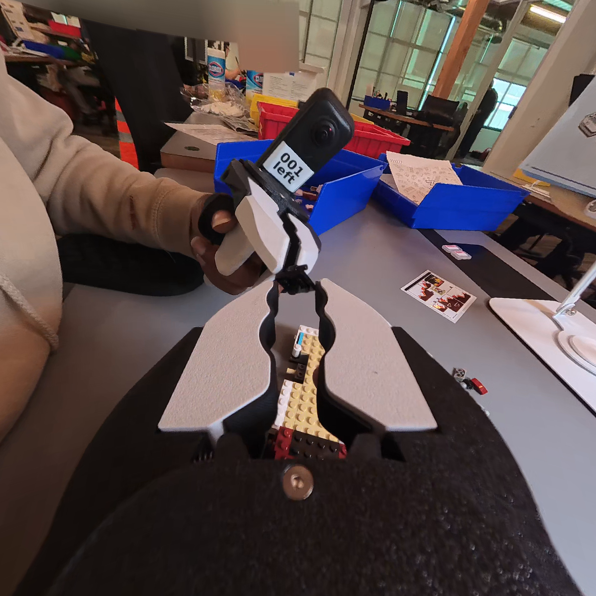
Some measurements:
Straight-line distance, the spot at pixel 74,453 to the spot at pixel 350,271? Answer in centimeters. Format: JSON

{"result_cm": 34.8}

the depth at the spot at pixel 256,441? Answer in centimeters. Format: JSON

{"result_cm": 18.8}

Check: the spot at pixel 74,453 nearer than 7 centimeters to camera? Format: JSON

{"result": false}

